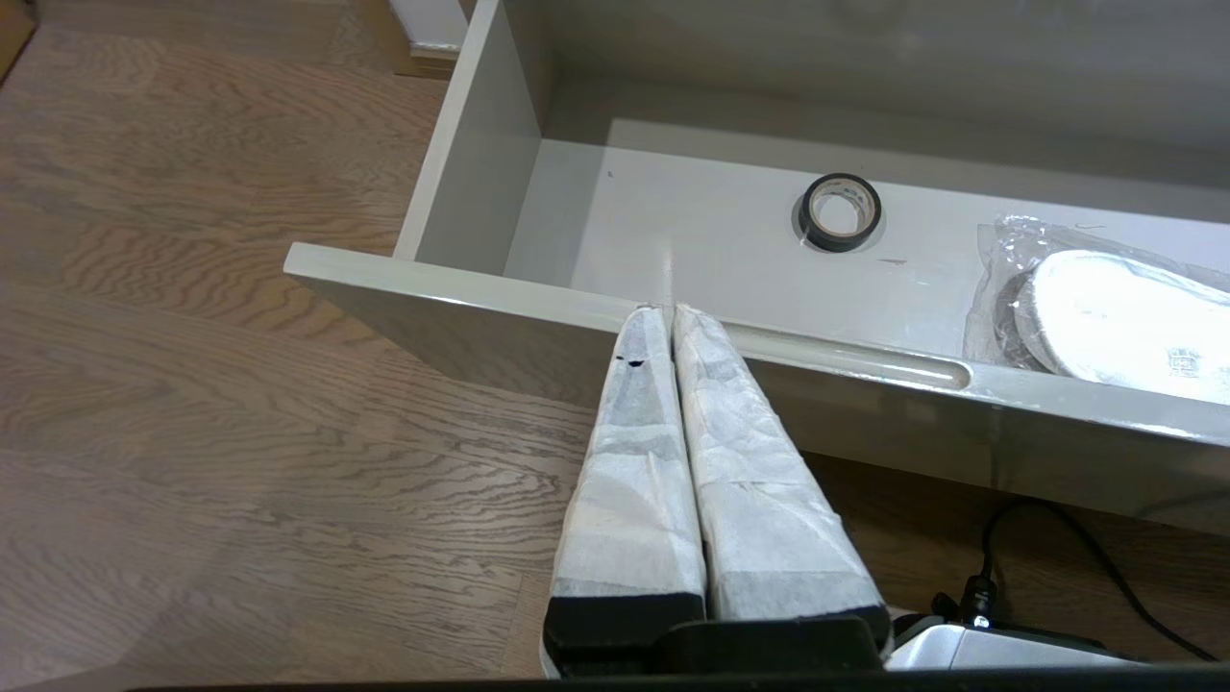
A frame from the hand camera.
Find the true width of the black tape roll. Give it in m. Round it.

0.06 m

